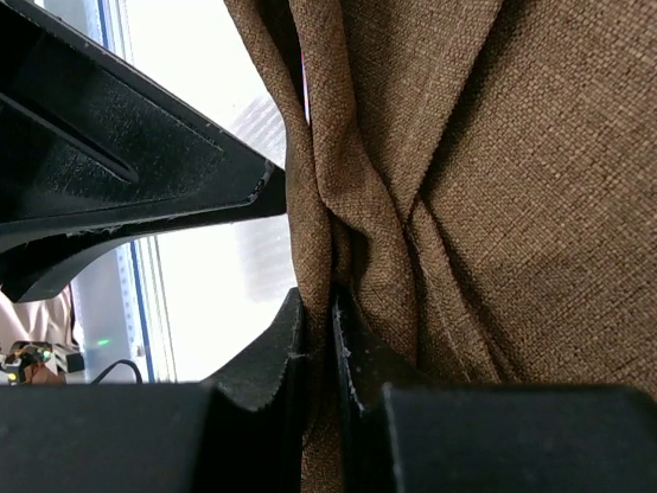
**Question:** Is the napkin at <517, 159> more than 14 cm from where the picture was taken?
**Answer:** Nope.

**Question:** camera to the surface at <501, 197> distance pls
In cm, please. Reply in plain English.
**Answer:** The surface at <501, 197> sits about 10.9 cm away.

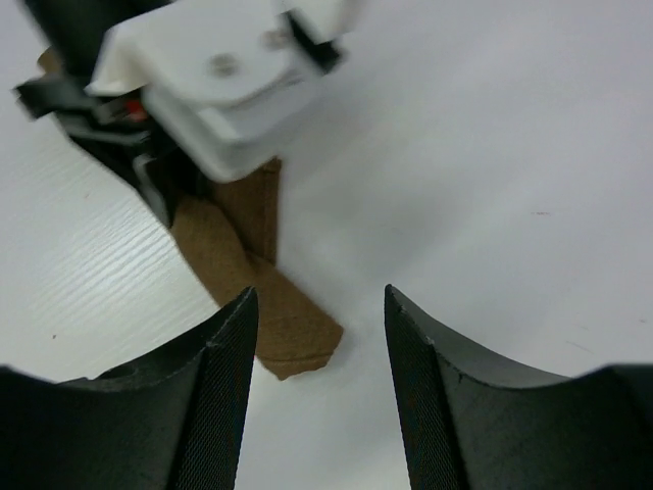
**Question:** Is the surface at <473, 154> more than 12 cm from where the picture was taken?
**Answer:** Yep.

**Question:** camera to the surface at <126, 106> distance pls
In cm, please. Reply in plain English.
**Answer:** The surface at <126, 106> sits about 13.9 cm away.

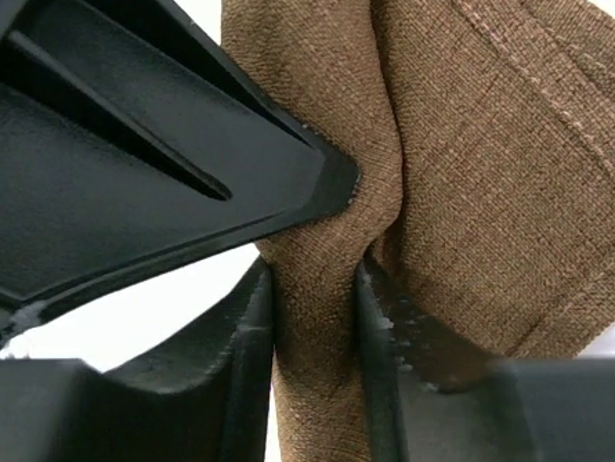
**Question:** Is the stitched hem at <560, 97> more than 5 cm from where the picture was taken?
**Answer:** Yep.

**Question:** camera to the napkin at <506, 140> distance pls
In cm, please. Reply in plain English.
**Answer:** The napkin at <506, 140> sits about 12.3 cm away.

